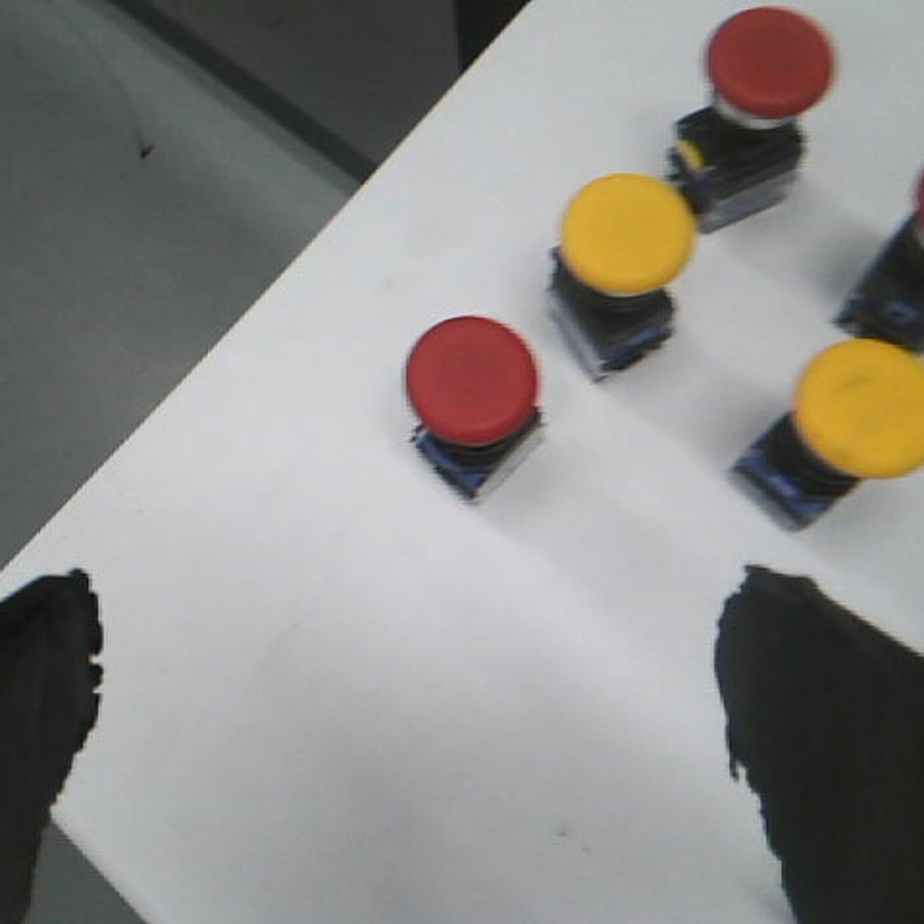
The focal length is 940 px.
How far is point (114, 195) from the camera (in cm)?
126.5
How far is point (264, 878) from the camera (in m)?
0.297
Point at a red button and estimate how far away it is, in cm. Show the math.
Location: (474, 380)
Opposite edges: (407, 381), (538, 381)
Size in the image = 538 - 407 = 131 px
True size ~ 3.6 cm
Depth = focal length * true size / size in the image = 940 * 3.6 / 131 = 25.8 cm
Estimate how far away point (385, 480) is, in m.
0.332
